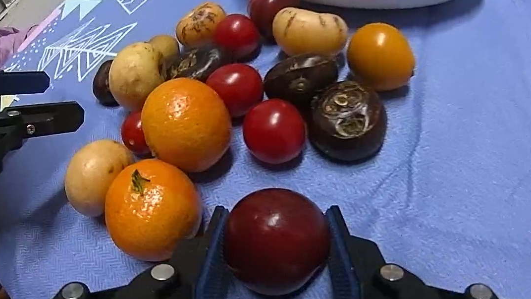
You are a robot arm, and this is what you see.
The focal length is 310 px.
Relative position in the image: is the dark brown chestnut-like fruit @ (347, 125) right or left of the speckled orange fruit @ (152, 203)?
right
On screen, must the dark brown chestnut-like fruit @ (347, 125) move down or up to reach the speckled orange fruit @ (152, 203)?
down
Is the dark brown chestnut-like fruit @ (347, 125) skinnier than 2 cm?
no
